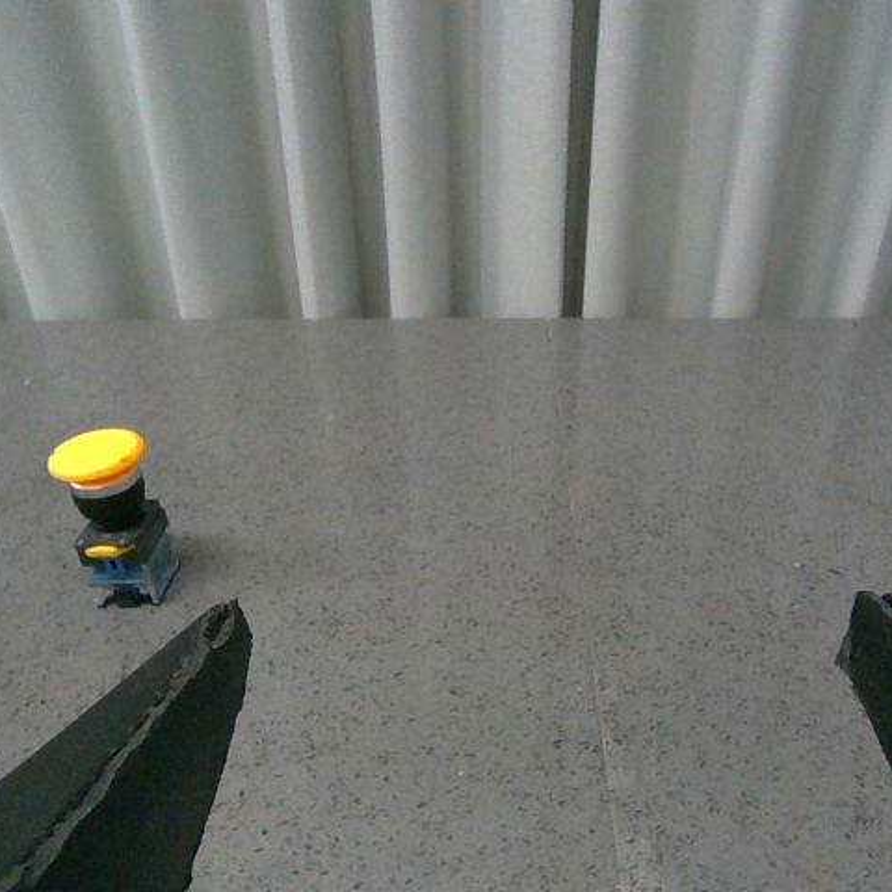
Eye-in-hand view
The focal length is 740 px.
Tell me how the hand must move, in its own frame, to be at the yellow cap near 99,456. left: 166 mm; down: 89 mm; forward: 197 mm
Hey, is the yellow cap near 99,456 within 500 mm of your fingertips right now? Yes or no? yes
